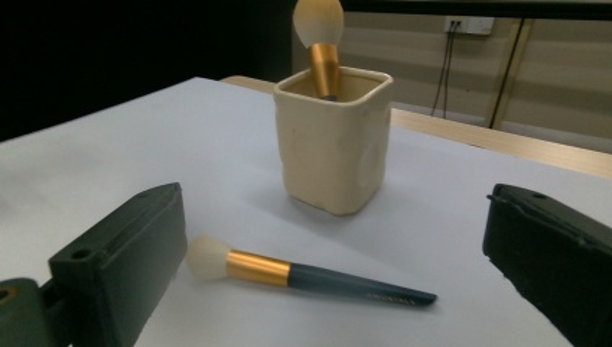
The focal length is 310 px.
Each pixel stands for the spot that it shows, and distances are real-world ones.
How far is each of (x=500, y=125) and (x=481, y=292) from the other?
1363 mm

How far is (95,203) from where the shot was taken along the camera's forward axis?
1.045 feet

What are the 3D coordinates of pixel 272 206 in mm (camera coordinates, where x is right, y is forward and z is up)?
(-32, 301, -32)

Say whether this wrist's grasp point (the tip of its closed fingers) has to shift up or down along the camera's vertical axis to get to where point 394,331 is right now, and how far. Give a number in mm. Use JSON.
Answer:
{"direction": "down", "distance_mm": 92}

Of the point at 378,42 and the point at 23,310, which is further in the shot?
the point at 378,42

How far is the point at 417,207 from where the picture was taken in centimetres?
28.6

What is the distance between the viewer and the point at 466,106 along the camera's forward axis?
1369 millimetres

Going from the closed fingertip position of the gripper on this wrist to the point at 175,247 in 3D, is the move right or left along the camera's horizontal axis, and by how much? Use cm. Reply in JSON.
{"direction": "left", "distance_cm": 4.1}

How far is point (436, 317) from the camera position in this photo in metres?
0.200

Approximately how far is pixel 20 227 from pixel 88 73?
33.72 inches

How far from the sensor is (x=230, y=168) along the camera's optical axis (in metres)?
0.360

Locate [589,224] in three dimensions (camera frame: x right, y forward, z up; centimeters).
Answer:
(5.7, 6.3, -1.1)

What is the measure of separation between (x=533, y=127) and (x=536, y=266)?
4.922 ft

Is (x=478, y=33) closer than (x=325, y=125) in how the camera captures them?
No

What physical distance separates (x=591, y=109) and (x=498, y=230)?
1449 mm

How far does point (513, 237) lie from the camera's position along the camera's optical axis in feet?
0.247

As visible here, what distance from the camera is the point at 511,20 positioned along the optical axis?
3.742 feet

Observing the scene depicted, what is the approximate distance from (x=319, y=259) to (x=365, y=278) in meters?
0.042

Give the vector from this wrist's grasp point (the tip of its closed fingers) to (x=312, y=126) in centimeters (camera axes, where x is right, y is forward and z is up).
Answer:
(-0.4, 12.5, 4.1)

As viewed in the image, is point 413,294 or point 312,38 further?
point 312,38

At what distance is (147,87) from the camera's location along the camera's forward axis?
1.100m

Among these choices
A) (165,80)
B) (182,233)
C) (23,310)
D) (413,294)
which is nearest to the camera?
(23,310)

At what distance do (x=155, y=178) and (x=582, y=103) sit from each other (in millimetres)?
1431

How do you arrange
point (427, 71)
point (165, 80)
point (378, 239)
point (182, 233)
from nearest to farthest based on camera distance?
point (182, 233), point (378, 239), point (165, 80), point (427, 71)

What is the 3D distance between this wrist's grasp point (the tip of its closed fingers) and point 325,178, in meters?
0.144

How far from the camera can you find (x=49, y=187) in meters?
0.347

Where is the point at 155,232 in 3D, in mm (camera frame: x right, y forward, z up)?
(-33, 68, -13)
